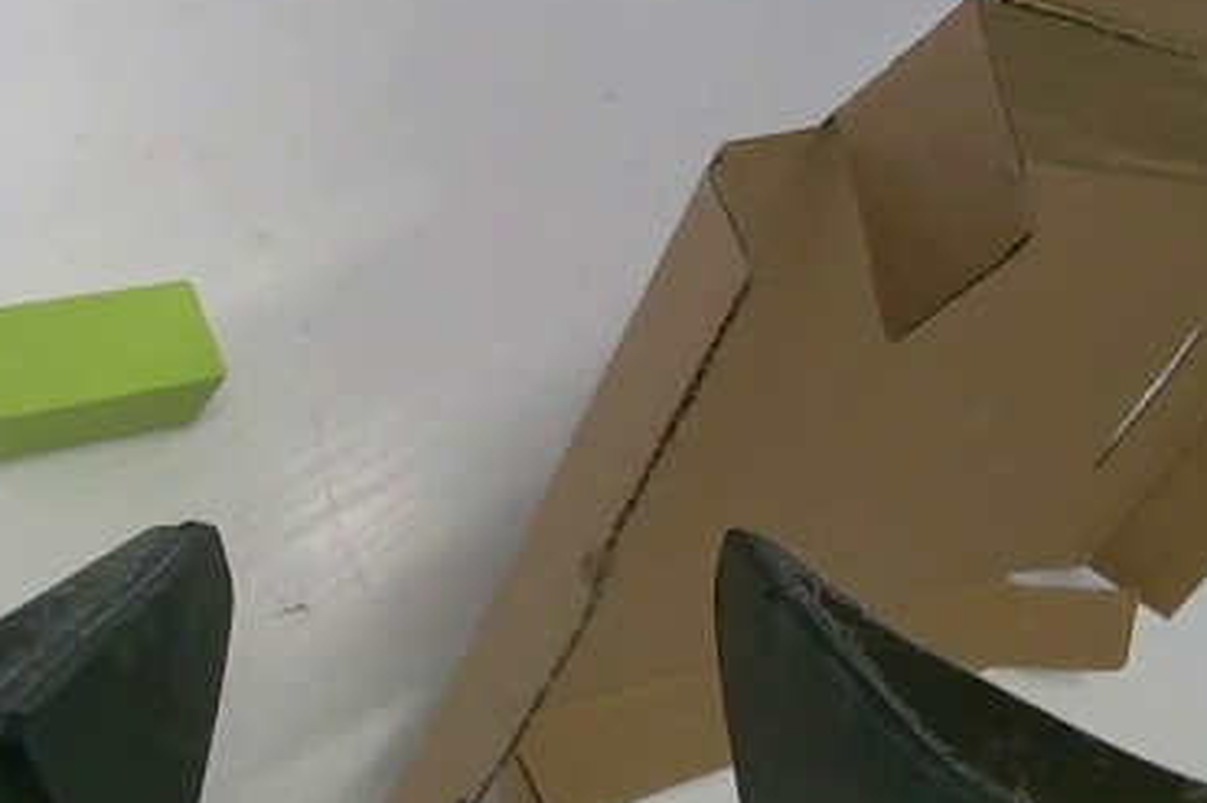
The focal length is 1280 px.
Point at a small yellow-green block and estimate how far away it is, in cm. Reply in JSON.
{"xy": [112, 363], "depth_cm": 26.3}
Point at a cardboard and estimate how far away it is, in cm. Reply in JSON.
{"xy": [1074, 295], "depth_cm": 29.1}
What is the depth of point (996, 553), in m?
0.36
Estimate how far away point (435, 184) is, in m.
0.36
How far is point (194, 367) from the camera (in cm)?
27.1
